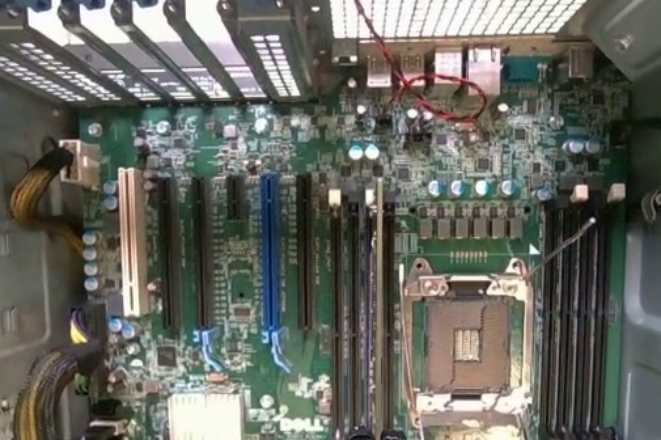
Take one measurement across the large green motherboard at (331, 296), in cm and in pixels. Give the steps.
Physical size ≈ 30.5 cm
Edges: (108, 306), (620, 285)
Apparent size = √((620 - 108)² + (306 - 285)²) = 512 px
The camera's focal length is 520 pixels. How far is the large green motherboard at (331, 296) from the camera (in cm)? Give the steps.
Depth = focal length × physical size / apparent size = 520 × 30.5 / 512 = 31.0 cm
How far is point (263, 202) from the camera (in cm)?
29.5
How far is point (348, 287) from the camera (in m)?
0.304
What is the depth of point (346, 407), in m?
0.310
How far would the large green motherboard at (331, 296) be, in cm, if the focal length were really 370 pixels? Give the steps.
Depth = focal length × physical size / apparent size = 370 × 30.5 / 512 = 22.0 cm
